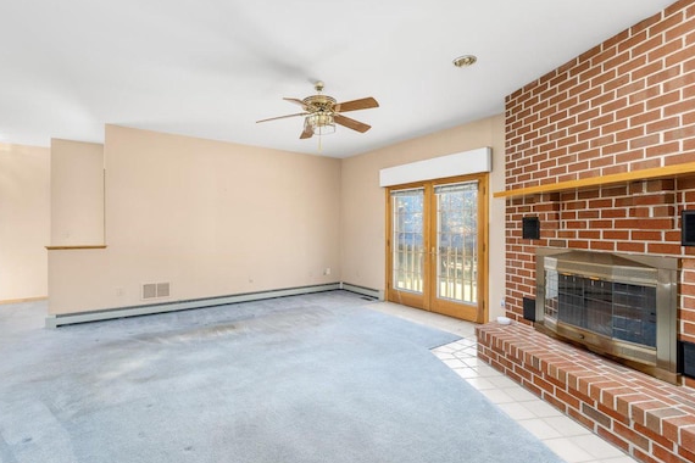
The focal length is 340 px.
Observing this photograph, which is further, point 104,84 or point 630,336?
point 104,84

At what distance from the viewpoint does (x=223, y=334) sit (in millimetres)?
3954

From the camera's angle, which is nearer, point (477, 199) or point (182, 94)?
point (182, 94)

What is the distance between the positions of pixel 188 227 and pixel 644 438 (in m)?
5.42

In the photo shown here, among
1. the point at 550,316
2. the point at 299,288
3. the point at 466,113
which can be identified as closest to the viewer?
the point at 550,316

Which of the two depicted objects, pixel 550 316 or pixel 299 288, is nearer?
pixel 550 316

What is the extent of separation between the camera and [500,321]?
3.45 meters

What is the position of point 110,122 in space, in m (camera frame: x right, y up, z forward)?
(-3.22, 1.48, 4.44)

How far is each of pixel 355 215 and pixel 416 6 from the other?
15.1 ft

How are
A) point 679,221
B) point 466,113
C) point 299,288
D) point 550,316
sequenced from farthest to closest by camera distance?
point 299,288 > point 466,113 > point 550,316 > point 679,221

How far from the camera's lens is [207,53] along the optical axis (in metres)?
2.70

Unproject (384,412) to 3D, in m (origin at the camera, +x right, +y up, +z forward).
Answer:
(0.25, -1.23, 2.30)

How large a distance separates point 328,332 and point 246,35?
315cm

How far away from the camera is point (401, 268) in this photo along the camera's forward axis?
579cm

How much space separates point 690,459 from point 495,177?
3156mm

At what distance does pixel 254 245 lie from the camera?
232 inches

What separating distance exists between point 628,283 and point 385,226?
151 inches

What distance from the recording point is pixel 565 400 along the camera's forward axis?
2.35 meters

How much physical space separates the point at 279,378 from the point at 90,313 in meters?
3.38

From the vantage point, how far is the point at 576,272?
110 inches

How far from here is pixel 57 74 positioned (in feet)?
9.98

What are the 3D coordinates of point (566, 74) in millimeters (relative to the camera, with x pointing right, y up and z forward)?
(1856, 1332, 2959)

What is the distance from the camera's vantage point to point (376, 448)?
1.92 m
